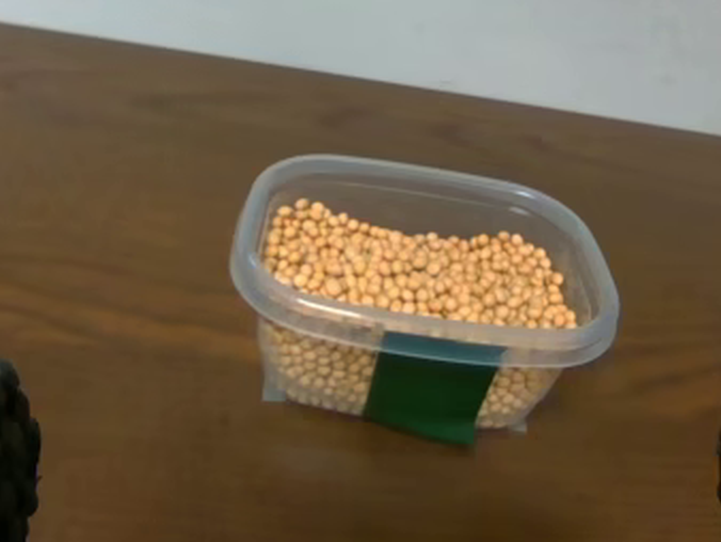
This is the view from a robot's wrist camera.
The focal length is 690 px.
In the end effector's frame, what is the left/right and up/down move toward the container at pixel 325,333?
1.5 cm left / 8.2 cm down
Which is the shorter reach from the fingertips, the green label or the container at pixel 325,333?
the container
